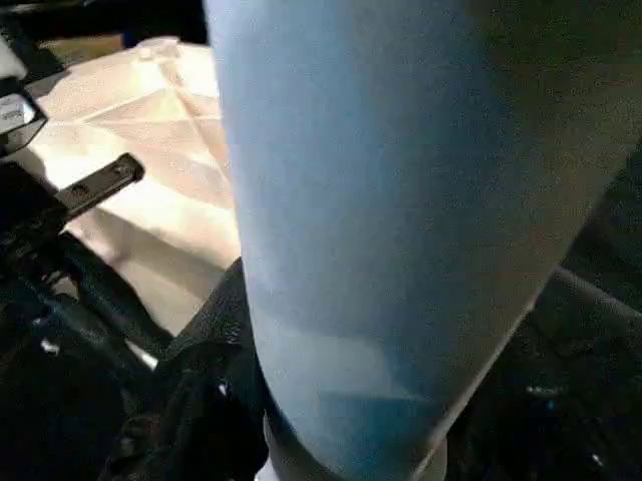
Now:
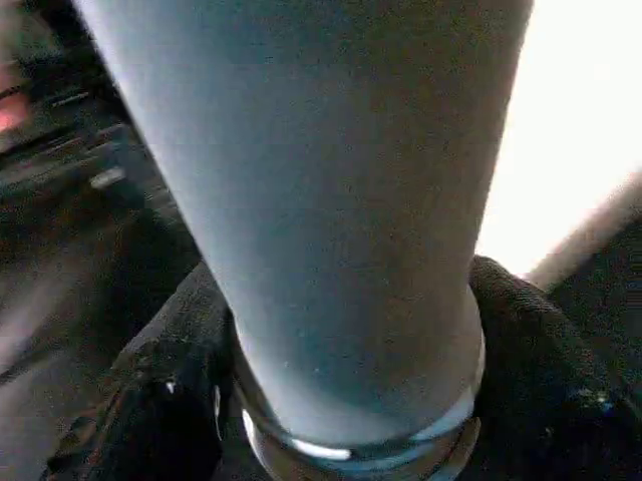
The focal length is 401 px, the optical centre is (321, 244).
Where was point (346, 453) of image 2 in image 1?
out of view
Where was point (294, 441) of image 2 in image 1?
out of view
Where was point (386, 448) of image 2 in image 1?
out of view
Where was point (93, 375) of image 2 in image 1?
out of view
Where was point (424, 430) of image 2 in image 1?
out of view
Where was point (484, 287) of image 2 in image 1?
on the gripper
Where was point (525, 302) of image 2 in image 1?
on the gripper
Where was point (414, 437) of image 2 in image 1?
out of view
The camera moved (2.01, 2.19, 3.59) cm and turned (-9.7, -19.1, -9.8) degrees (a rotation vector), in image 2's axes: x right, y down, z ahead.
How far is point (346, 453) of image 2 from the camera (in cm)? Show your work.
Same point in image 1: out of view, so can't triangulate
Estimated depth ≈ 7.5 cm
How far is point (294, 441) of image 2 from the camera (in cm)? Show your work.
Same point in image 1: out of view, so can't triangulate
Estimated depth ≈ 7.7 cm
